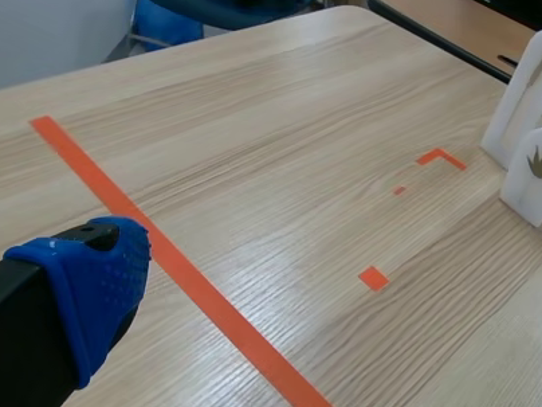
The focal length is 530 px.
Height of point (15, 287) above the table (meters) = 0.25
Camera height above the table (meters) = 0.31
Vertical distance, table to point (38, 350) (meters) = 0.24
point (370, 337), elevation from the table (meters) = 0.00
